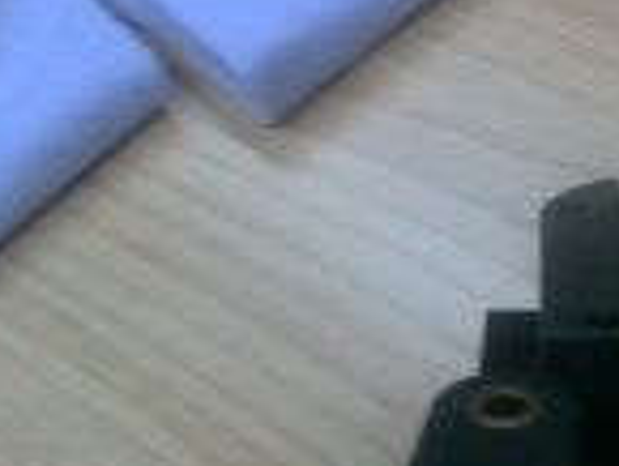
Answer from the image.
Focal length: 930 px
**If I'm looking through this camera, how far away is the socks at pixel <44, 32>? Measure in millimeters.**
Somewhere near 185 mm.

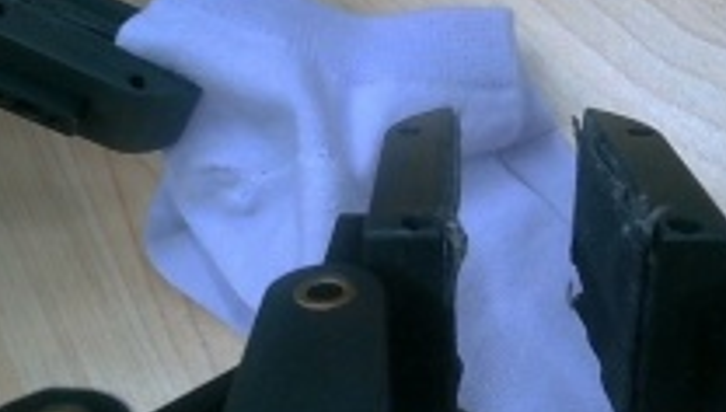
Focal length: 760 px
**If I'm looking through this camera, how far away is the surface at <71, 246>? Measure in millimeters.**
Somewhere near 203 mm.

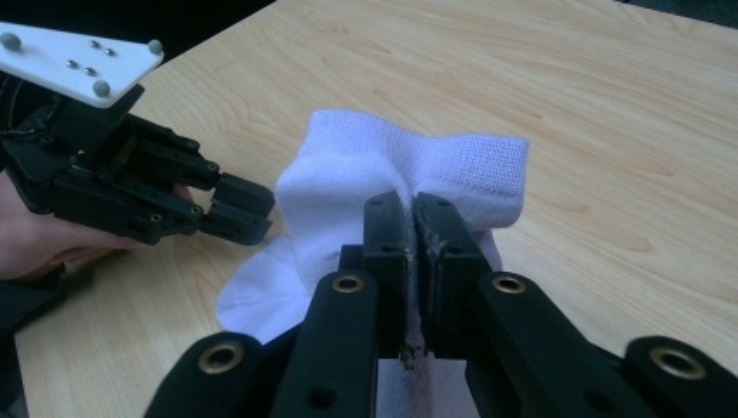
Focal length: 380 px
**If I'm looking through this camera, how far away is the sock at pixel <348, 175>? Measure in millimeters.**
Somewhere near 107 mm.

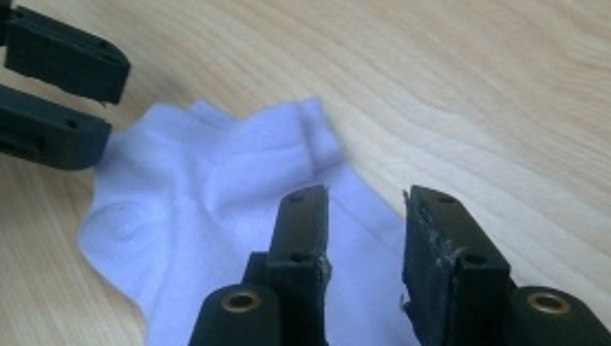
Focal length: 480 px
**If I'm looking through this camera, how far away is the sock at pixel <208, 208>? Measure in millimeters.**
Somewhere near 177 mm.

